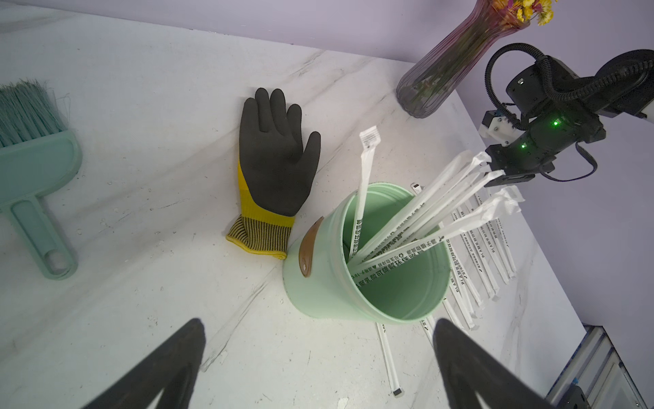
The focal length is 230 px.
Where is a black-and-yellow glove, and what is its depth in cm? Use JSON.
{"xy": [278, 166], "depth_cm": 32.0}
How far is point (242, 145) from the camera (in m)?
0.308
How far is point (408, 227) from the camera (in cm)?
21.1
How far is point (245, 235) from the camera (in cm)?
27.5
